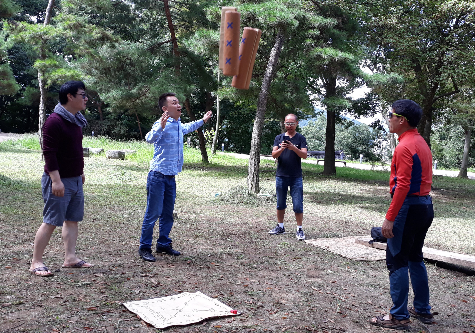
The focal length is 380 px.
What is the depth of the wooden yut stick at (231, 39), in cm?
198.4
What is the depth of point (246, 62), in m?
2.082
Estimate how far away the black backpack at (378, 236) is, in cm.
468.0
